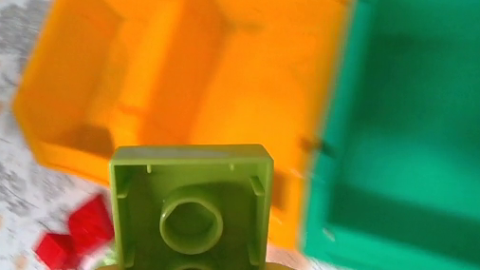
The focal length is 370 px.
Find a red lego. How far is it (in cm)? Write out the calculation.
Pixel: (89, 222)
Edges: (82, 205), (98, 248)
Span in pixels = √((98 - 82)² + (248 - 205)²) = 46 px
Real span ≈ 4.0 cm
Distance = focal length · real span / span in pixels = 370 · 4.0 / 46 = 32.2 cm
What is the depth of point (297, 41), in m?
0.294
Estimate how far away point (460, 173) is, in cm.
22.6
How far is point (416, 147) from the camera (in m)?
0.239
